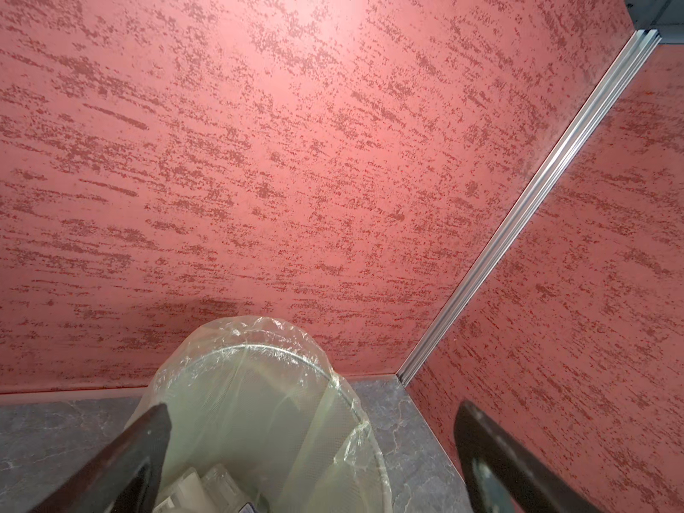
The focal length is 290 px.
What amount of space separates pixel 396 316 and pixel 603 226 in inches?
18.42

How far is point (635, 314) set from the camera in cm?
60.4

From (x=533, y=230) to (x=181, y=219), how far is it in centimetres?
78.5

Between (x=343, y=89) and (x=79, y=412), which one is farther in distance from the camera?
(x=79, y=412)

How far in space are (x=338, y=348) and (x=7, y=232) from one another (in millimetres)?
658

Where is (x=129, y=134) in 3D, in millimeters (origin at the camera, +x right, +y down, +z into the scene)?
(-264, -141, 331)

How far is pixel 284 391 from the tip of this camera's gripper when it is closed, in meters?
0.35

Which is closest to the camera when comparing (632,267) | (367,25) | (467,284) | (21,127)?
(21,127)

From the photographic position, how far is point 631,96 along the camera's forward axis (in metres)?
0.65

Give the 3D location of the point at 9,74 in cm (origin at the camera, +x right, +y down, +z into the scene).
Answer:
(-34.4, -17.6, 26.1)

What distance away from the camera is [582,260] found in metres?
0.68

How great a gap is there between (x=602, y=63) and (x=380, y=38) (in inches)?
20.37

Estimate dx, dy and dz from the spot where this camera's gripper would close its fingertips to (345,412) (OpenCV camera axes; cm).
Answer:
(1.3, 14.0, 28.7)

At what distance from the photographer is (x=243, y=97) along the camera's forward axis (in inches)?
14.37

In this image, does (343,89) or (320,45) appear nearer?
(320,45)

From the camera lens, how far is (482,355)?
31.96 inches

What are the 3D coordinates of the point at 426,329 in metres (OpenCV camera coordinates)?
(0.251, 0.209, 0.916)

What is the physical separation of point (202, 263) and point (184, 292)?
0.06 meters

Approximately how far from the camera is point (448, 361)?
0.89 metres

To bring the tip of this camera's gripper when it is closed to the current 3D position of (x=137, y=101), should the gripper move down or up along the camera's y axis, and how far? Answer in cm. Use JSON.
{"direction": "up", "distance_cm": 22.3}

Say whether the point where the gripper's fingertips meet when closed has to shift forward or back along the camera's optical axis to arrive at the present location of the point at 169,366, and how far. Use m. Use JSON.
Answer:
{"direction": "forward", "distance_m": 0.188}

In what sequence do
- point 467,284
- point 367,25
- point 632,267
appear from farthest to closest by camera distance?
1. point 467,284
2. point 632,267
3. point 367,25

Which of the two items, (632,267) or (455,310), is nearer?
(632,267)

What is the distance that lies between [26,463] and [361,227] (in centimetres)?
63.0

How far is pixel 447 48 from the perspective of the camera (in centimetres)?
46.0

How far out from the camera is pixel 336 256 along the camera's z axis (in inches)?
23.07

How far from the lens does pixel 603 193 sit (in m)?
0.66
